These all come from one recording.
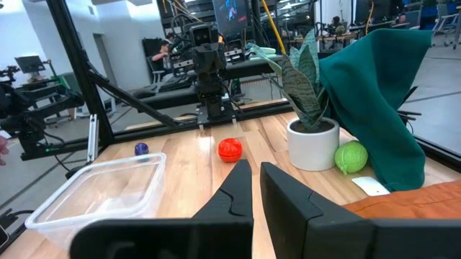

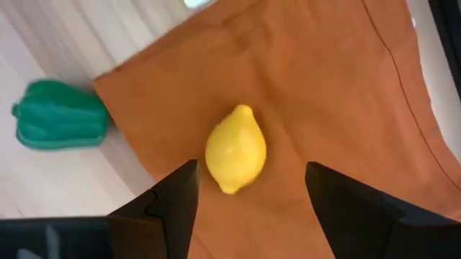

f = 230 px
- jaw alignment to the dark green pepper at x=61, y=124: Left by 12.1cm; up by 0.7cm.
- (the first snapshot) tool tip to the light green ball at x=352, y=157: 34.9cm.
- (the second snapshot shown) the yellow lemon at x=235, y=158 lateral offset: Left by 0.6cm.
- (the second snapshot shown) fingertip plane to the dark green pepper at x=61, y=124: 4.9cm.
